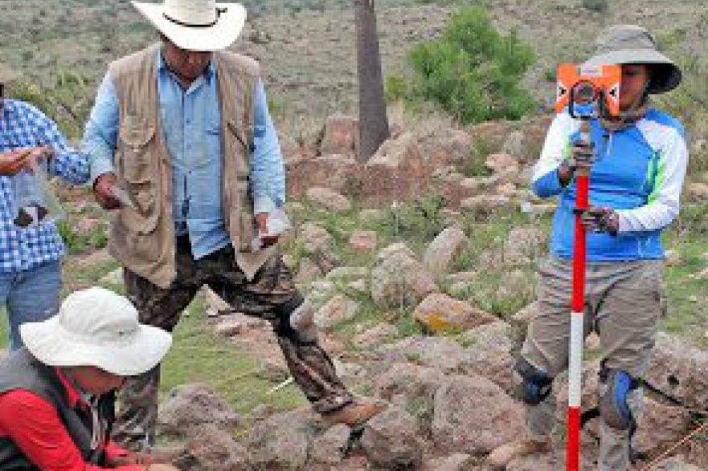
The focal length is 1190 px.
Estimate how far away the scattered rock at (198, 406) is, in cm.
507.8
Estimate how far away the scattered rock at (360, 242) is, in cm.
851.6
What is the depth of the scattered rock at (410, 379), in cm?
504.3
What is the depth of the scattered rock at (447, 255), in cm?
764.5
